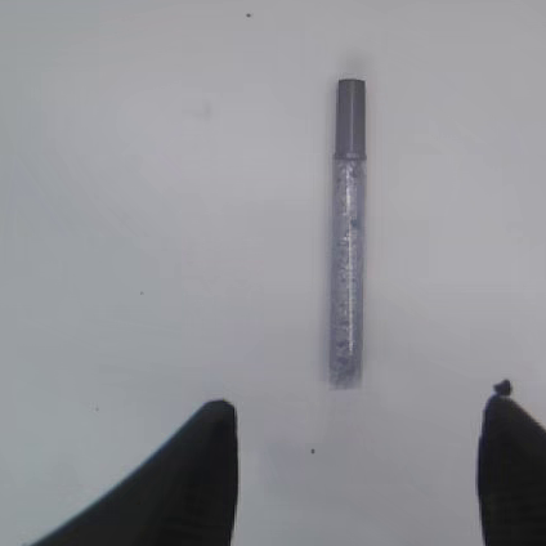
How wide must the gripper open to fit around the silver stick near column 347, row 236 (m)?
0.014

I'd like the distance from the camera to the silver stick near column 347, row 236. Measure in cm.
26.3

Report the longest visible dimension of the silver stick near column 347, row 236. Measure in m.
0.128

